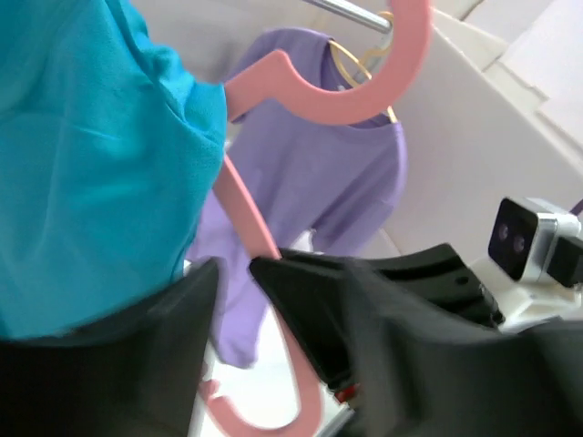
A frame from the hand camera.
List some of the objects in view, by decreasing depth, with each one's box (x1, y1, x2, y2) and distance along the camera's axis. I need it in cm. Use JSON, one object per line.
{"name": "purple shirt", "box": [187, 28, 406, 368], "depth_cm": 68.2}
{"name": "yellow hanger", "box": [329, 12, 397, 123], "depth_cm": 63.2}

